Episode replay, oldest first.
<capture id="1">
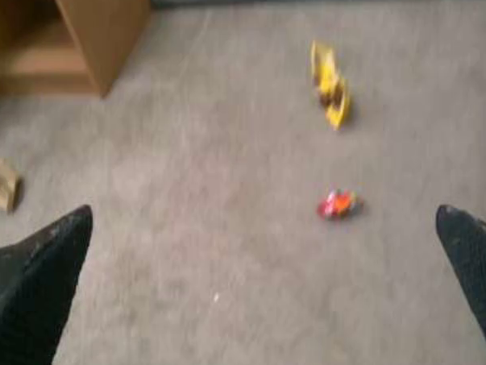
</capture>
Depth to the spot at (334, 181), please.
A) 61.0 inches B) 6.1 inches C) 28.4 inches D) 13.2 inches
C
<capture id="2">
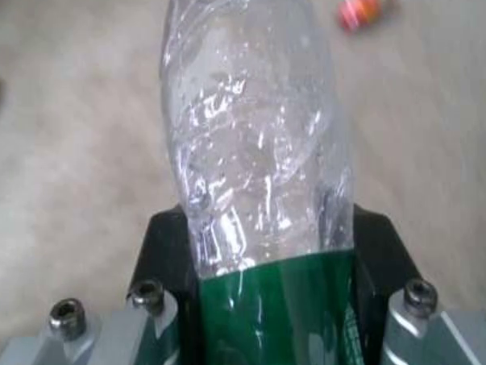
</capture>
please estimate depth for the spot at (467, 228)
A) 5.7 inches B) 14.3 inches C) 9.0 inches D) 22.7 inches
B
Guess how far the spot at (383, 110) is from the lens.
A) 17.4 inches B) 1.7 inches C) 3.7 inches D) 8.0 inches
A
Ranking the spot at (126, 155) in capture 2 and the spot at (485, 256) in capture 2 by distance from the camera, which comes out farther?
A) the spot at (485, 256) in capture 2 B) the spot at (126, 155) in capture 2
B
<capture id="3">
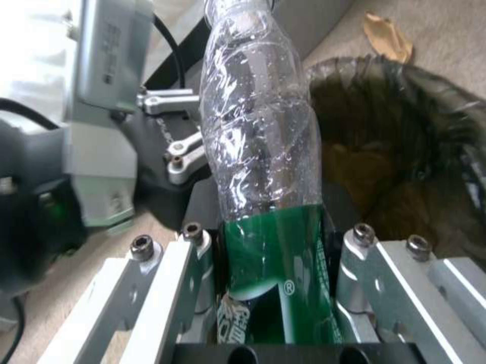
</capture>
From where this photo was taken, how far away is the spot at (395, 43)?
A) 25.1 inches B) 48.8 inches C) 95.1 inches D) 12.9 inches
A
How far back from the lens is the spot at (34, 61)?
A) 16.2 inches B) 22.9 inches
B
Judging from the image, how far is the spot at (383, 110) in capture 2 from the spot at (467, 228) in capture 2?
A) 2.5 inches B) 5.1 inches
B
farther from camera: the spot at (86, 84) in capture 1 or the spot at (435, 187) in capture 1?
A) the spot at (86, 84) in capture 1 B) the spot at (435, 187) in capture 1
A
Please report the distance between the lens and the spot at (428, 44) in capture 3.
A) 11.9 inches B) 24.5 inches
B
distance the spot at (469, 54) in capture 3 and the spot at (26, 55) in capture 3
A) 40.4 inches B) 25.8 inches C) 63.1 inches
A
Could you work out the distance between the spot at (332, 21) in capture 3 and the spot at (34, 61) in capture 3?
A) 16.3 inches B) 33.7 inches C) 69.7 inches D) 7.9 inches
B
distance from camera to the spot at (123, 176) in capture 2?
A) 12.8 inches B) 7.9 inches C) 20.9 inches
C
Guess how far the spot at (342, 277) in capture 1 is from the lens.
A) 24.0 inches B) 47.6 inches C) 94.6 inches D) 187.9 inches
A
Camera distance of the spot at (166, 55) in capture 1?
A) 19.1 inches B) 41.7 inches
B
